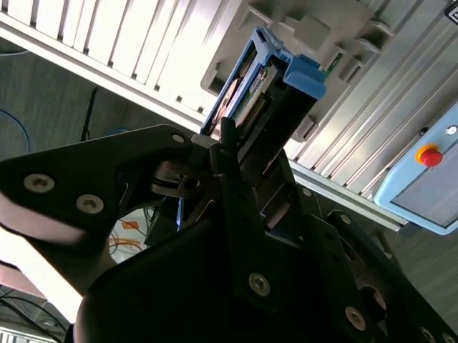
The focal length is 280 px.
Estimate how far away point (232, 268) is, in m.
0.068
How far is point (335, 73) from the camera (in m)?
0.434
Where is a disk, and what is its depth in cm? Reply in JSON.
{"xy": [266, 93], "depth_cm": 13.4}
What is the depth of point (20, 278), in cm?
8.2
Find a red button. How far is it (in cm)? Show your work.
Pixel: (429, 154)
Endpoints: (422, 146), (434, 166)
Size in the image = √((434 - 422)² + (166 - 146)²) = 23 px
True size ≈ 3.8 cm
Depth = focal length × true size / size in the image = 280 × 3.8 / 23 = 46.3 cm
